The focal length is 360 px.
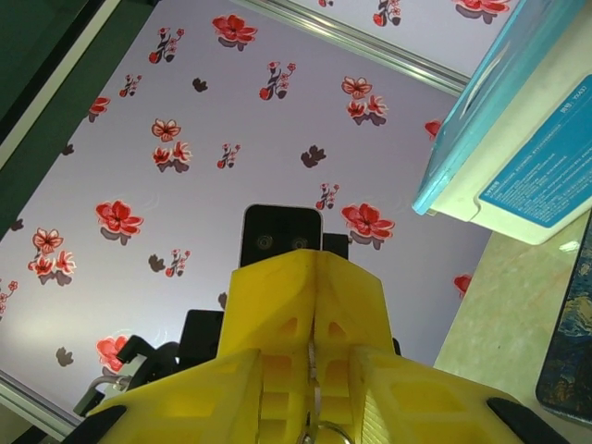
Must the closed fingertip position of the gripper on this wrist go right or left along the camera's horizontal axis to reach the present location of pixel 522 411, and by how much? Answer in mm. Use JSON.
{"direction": "right", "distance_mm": 36}

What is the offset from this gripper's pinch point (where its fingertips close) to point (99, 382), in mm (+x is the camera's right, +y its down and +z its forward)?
(-215, 135, 288)

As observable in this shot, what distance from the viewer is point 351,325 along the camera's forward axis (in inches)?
3.47

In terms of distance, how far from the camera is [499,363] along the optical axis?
0.460m

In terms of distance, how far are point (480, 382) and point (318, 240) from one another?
428 millimetres

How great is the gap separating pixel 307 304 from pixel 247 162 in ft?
2.500

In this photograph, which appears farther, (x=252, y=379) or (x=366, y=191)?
(x=366, y=191)

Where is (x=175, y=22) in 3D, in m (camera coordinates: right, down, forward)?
(-0.312, -0.505, 0.901)

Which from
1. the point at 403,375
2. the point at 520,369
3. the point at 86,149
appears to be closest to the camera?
the point at 403,375

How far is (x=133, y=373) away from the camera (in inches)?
14.66

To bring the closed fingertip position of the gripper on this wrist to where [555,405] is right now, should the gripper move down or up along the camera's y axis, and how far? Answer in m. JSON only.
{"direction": "down", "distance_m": 0.080}

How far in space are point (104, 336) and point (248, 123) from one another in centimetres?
56.3

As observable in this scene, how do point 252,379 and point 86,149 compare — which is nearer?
point 252,379

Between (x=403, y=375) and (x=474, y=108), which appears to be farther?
(x=474, y=108)

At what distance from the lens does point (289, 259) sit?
0.315 feet

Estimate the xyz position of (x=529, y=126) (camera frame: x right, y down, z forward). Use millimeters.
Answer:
(248, -103, 383)

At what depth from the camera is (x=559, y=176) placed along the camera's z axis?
1.353ft

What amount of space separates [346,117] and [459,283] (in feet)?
1.459

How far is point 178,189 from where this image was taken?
814mm

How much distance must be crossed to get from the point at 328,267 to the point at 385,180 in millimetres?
743

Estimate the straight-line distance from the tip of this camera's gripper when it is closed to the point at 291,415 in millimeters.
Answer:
16

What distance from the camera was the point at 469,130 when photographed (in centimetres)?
40.0

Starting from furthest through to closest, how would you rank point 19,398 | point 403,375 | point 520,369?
1. point 19,398
2. point 520,369
3. point 403,375

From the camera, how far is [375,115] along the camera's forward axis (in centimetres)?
83.6

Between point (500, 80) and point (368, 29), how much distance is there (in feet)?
1.819

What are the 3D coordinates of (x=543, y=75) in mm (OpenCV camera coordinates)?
(233, -140, 339)

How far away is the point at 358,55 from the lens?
2.850 ft
